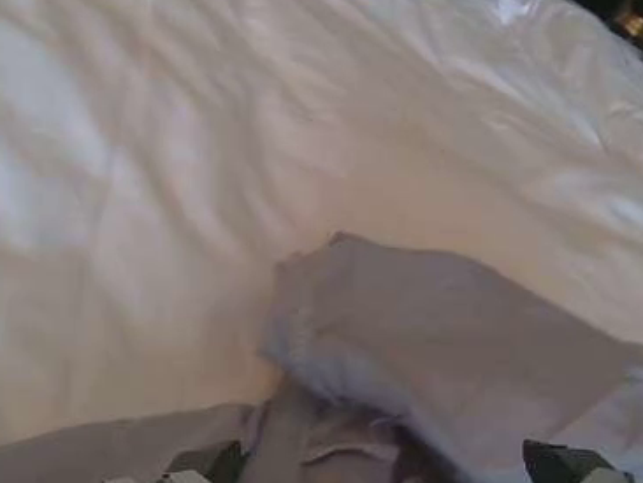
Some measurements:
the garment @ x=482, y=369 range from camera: 27.6 centimetres.
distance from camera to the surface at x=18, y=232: 27.1 centimetres.
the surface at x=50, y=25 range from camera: 37.9 centimetres.
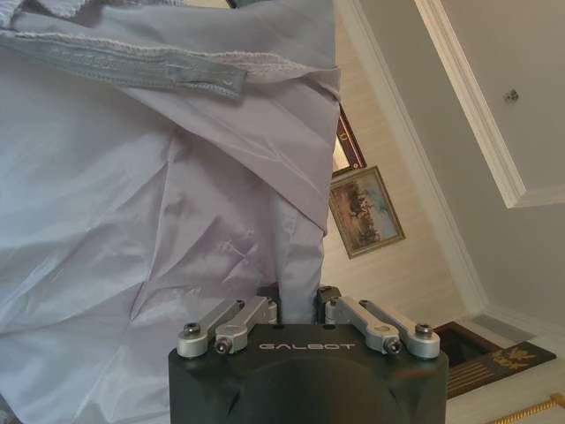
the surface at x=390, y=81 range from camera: 366.2 centimetres.
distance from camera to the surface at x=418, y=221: 359.9 centimetres.
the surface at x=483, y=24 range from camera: 229.4 centimetres.
